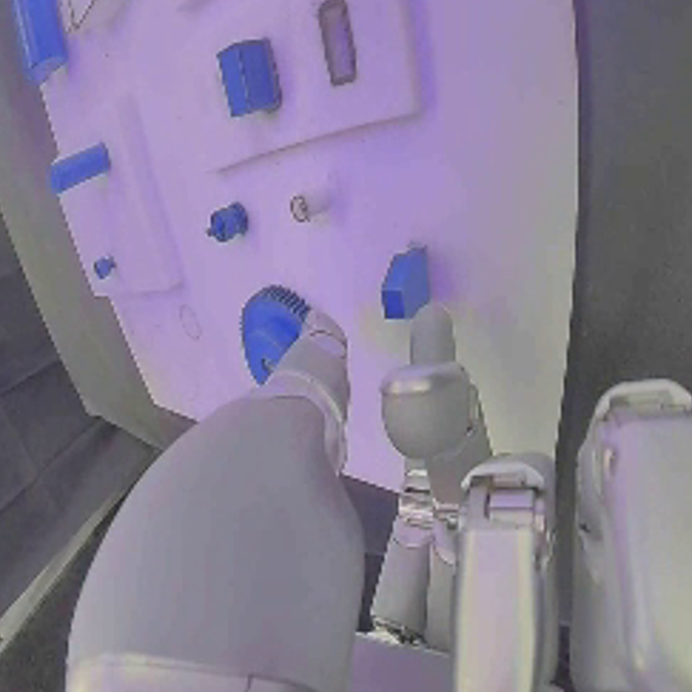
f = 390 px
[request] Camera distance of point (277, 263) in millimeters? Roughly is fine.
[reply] 198
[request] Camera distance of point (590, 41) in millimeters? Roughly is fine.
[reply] 91
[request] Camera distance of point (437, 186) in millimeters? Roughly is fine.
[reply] 135
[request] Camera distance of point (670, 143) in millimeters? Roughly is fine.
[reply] 89
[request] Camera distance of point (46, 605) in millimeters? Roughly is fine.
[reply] 843
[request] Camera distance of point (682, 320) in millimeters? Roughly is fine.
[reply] 104
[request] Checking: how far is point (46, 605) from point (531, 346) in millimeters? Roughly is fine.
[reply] 1334
